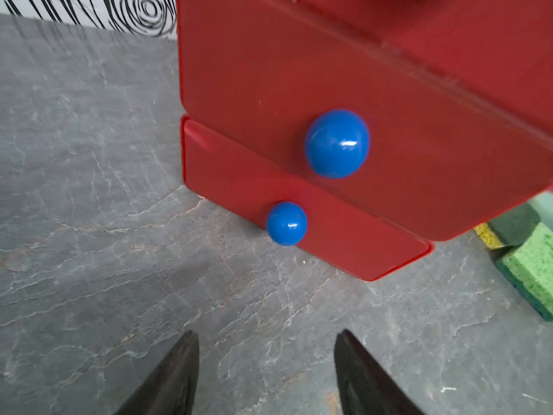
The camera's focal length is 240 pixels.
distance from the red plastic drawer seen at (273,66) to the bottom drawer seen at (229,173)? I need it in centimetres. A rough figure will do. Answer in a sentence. The straight-line distance between the red plastic drawer seen at (273,66) and the bottom drawer seen at (229,173) is 8 cm.
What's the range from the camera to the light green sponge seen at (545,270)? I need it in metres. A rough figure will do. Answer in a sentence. The light green sponge seen at (545,270) sits 0.26 m from the camera.
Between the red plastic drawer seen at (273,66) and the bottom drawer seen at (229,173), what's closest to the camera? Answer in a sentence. In the comparison between the red plastic drawer seen at (273,66) and the bottom drawer seen at (229,173), the closer to the camera is the red plastic drawer.
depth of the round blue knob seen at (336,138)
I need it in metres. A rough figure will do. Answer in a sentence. In camera coordinates, the round blue knob seen at (336,138) has a depth of 0.11 m.
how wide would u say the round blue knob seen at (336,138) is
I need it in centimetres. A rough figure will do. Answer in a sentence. Side to side, the width of the round blue knob seen at (336,138) is about 3 cm.
